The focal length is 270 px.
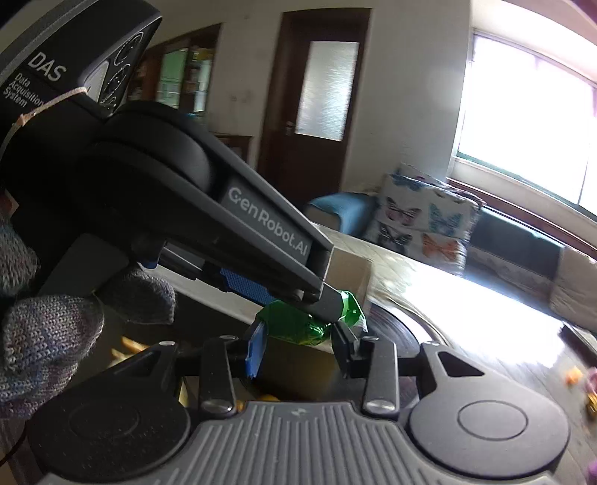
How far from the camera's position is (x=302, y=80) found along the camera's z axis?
7.248 feet

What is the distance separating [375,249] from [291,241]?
52.6 centimetres

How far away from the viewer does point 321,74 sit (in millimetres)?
2127

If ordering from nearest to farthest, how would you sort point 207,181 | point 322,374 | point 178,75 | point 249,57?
point 207,181 → point 322,374 → point 249,57 → point 178,75

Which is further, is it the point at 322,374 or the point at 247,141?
the point at 247,141

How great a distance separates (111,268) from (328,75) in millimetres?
2637

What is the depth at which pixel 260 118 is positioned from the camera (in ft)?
7.486

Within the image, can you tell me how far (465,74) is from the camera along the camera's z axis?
1.348 metres

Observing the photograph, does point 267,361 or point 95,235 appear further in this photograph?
point 267,361

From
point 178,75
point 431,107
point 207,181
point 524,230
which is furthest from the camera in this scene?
point 178,75

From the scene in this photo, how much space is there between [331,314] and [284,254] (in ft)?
0.206

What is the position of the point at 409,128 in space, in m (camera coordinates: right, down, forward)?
(0.790, -0.912, 1.689)

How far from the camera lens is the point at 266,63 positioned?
2.079m

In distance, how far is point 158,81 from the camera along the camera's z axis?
3.227m

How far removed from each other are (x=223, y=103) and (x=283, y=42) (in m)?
0.874

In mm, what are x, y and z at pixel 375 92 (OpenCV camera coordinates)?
(574, -1214, 1715)

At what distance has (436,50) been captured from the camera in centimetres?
136.7

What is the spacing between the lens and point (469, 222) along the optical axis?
53.69 inches

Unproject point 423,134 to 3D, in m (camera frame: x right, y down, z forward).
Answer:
(0.882, -0.860, 1.651)

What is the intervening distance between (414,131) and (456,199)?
632 millimetres

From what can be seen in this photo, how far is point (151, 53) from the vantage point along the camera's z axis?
9.414ft

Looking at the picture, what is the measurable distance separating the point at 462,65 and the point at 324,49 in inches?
49.38

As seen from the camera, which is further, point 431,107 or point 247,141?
point 247,141
